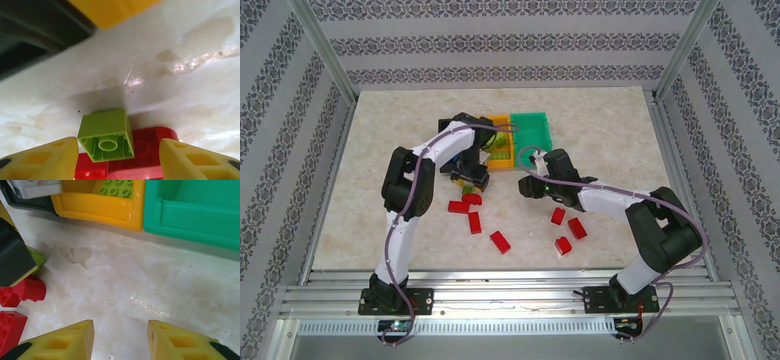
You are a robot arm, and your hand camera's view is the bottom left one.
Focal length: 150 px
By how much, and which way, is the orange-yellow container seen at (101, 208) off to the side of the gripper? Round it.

Left: 2 cm

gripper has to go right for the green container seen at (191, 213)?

Yes

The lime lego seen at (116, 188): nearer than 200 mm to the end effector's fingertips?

Yes

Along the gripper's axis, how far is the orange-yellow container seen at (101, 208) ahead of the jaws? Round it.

Approx. 9 cm

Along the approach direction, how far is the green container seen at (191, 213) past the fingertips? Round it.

Approx. 5 cm

